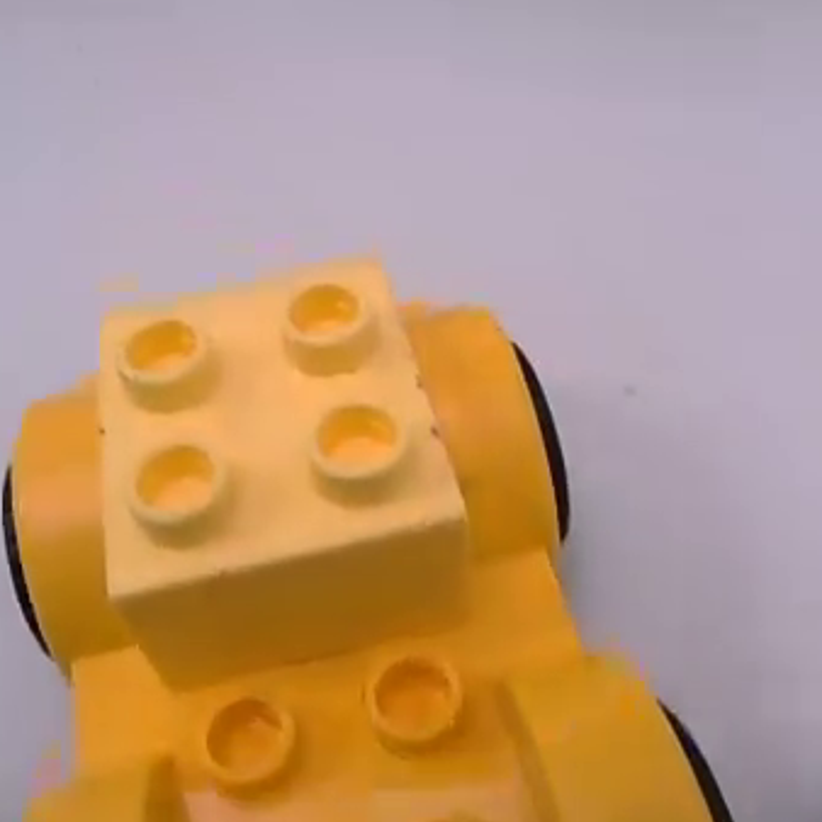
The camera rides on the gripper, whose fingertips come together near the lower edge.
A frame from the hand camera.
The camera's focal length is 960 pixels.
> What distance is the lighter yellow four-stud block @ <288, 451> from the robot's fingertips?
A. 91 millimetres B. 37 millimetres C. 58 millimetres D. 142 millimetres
B.
